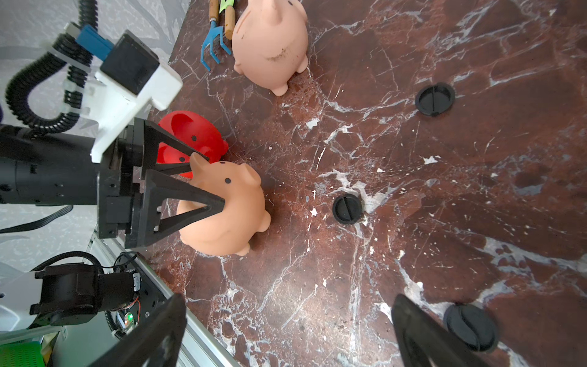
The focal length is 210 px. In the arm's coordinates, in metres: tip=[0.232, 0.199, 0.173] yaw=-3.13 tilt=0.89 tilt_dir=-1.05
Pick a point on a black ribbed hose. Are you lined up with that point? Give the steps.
Black ribbed hose: pixel (49, 64)
Going straight down, the gripper lands at: (364, 272)
Offset right in the picture ≈ -0.137 m
Offset up in the picture ≈ 0.130 m
Picture right, in the arm's axes = (cos(yaw), sin(yaw)) = (cos(-3.13), sin(-3.13)) = (-1.000, -0.012)
Picture up, in the arm's axes = (-sin(yaw), cos(yaw)) = (0.012, -1.000)
Move = offset right · picture right + offset up · picture up = -0.137 · (-1.000, -0.012) + 0.130 · (0.012, -1.000) = (0.139, -0.128) m
New position = tip + move = (0.232, 0.199) + (0.139, -0.128) = (0.371, 0.071) m
Distance to move = √(0.139² + (-0.128)²) = 0.189 m
Lined up (within 0.02 m)? 0.189 ≥ 0.02, so no
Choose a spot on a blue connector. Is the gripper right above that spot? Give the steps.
Blue connector: pixel (98, 46)
Going straight down, the gripper lands at: (364, 272)
Offset right in the picture ≈ -0.108 m
Offset up in the picture ≈ 0.141 m
Picture right, in the arm's axes = (cos(yaw), sin(yaw)) = (cos(-3.13), sin(-3.13)) = (-1.000, -0.012)
Picture up, in the arm's axes = (-sin(yaw), cos(yaw)) = (0.012, -1.000)
Move = offset right · picture right + offset up · picture up = -0.108 · (-1.000, -0.012) + 0.141 · (0.012, -1.000) = (0.110, -0.140) m
New position = tip + move = (0.232, 0.199) + (0.110, -0.140) = (0.342, 0.059) m
Distance to move = √(0.110² + (-0.140)²) = 0.178 m
Lined up (within 0.02 m)? 0.178 ≥ 0.02, so no
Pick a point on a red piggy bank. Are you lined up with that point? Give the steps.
Red piggy bank: pixel (190, 127)
Going straight down, the gripper lands at: (364, 272)
Offset right in the picture ≈ -0.224 m
Offset up in the picture ≈ 0.191 m
Picture right, in the arm's axes = (cos(yaw), sin(yaw)) = (cos(-3.13), sin(-3.13)) = (-1.000, -0.012)
Picture up, in the arm's axes = (-sin(yaw), cos(yaw)) = (0.012, -1.000)
Move = offset right · picture right + offset up · picture up = -0.224 · (-1.000, -0.012) + 0.191 · (0.012, -1.000) = (0.226, -0.188) m
New position = tip + move = (0.232, 0.199) + (0.226, -0.188) = (0.458, 0.011) m
Distance to move = √(0.226² + (-0.188)²) = 0.294 m
Lined up (within 0.02 m)? 0.294 ≥ 0.02, so no
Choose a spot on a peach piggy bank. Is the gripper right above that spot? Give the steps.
Peach piggy bank: pixel (219, 235)
Going straight down, the gripper lands at: (364, 272)
Offset right in the picture ≈ -0.139 m
Offset up in the picture ≈ 0.037 m
Picture right, in the arm's axes = (cos(yaw), sin(yaw)) = (cos(-3.13), sin(-3.13)) = (-1.000, -0.012)
Picture up, in the arm's axes = (-sin(yaw), cos(yaw)) = (0.012, -1.000)
Move = offset right · picture right + offset up · picture up = -0.139 · (-1.000, -0.012) + 0.037 · (0.012, -1.000) = (0.139, -0.035) m
New position = tip + move = (0.232, 0.199) + (0.139, -0.035) = (0.371, 0.164) m
Distance to move = √(0.139² + (-0.035)²) = 0.143 m
Lined up (within 0.02 m)? 0.143 ≥ 0.02, so no
